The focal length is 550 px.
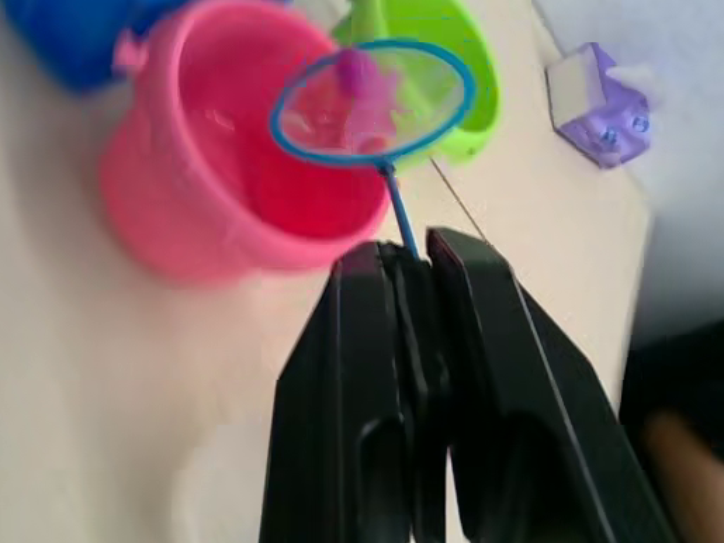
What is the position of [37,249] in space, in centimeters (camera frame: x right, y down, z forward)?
(-13.1, -0.9, 21.6)

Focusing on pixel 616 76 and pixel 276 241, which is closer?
pixel 276 241

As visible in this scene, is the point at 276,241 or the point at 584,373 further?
the point at 276,241

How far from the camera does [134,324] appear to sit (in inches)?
9.23

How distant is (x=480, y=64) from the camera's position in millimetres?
352

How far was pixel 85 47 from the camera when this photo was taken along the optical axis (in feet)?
0.706

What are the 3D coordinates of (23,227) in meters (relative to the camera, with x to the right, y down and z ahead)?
(-0.136, -0.018, 0.215)

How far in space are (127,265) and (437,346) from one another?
204mm

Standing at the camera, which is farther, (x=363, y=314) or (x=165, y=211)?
(x=165, y=211)

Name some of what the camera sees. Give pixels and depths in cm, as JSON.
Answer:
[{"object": "pink fish", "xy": [354, 75], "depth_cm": 20.1}]

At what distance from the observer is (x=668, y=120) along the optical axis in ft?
2.283

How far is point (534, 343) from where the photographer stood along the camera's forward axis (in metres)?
0.066

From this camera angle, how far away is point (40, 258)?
216 mm

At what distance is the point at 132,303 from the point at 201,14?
122 mm

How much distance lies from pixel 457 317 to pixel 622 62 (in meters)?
0.726

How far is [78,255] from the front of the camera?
0.226 m

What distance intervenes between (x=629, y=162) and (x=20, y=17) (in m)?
0.731

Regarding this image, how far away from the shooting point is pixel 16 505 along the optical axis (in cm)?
19.0
